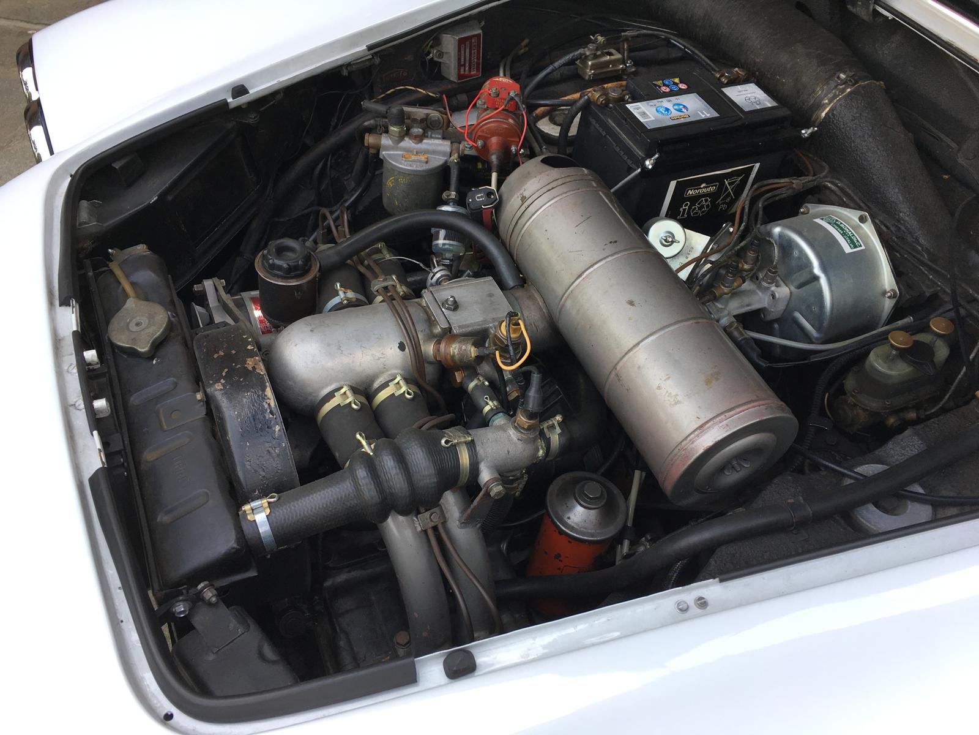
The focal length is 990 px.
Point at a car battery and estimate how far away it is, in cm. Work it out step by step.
Pixel: (685, 143)
Edge pixels: (574, 151), (799, 139)
Apparent size = √((799 - 574)² + (151 - 139)²) = 225 px
Actual size ≈ 26.3 cm
Distance from the camera = focal length × actual size / apparent size = 990 × 26.3 / 225 = 115.7 cm
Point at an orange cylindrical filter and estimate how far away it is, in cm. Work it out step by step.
Pixel: (575, 529)
Edge pixels: (538, 609), (600, 475)
Apparent size = √((600 - 538)² + (609 - 475)²) = 148 px
Actual size ≈ 15.1 cm
Distance from the camera = focal length × actual size / apparent size = 990 × 15.1 / 148 = 101.0 cm
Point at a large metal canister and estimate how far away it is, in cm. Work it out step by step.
Pixel: (641, 335)
Edge pixels: (521, 168), (747, 479)
Apparent size = √((747 - 521)² + (479 - 168)²) = 384 px
Actual size ≈ 37.0 cm
Distance from the camera = focal length × actual size / apparent size = 990 × 37.0 / 384 = 95.4 cm
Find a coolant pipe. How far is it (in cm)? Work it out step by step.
Pixel: (389, 482)
Edge pixels: (245, 529), (536, 432)
Apparent size = √((536 - 245)² + (529 - 432)²) = 307 px
Actual size ≈ 26.8 cm
Distance from the camera = focal length × actual size / apparent size = 990 × 26.8 / 307 = 86.4 cm
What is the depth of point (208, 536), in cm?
85.8
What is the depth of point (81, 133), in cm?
111.9
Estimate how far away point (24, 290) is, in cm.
95.8
